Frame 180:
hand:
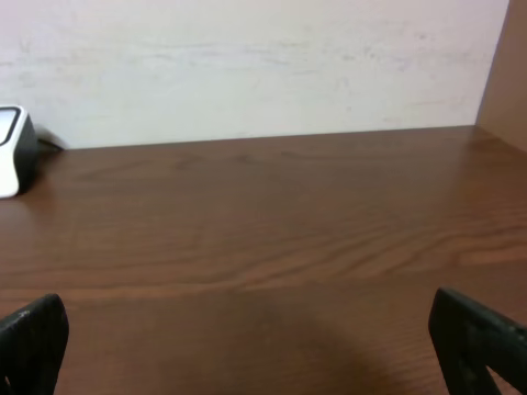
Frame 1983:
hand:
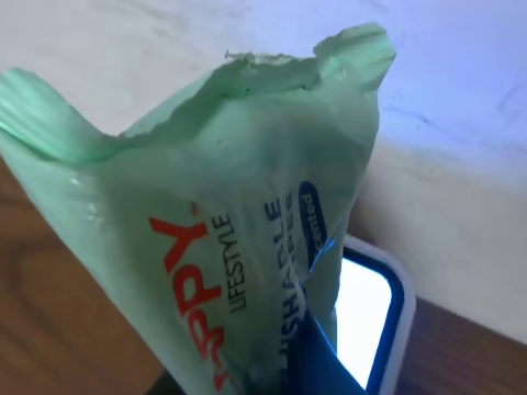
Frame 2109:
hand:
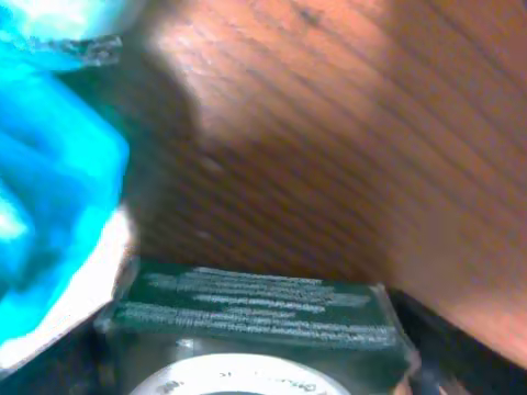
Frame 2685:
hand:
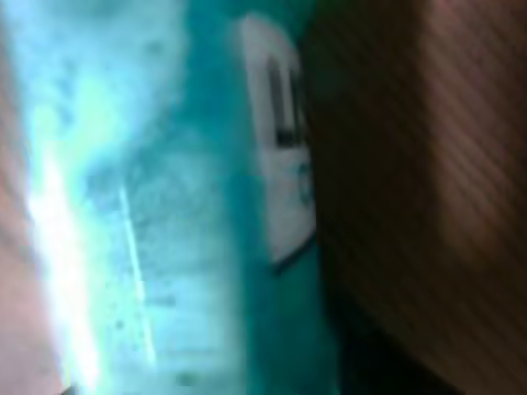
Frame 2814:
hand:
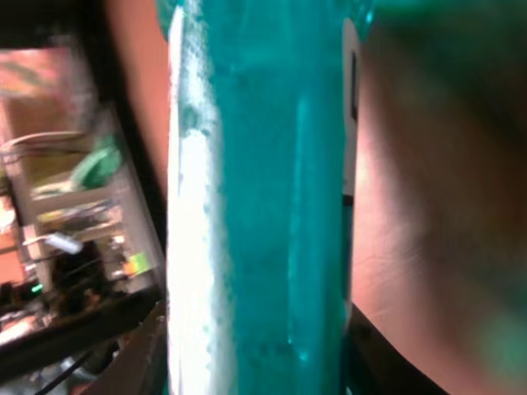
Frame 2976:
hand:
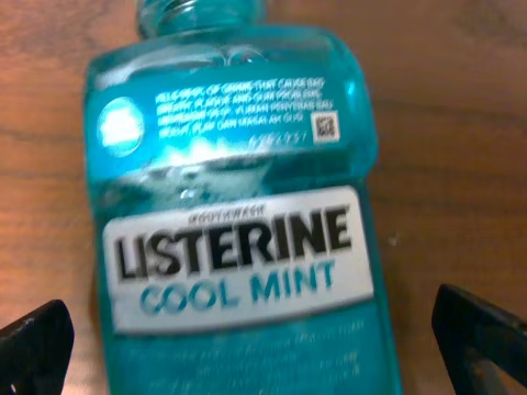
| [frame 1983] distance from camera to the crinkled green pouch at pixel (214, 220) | 6.7 centimetres |
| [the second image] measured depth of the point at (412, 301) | 17.3 centimetres |
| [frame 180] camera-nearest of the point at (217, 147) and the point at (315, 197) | The point at (315, 197) |
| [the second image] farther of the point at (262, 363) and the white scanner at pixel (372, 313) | The white scanner at pixel (372, 313) |
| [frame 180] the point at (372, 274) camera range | 33.2 centimetres |
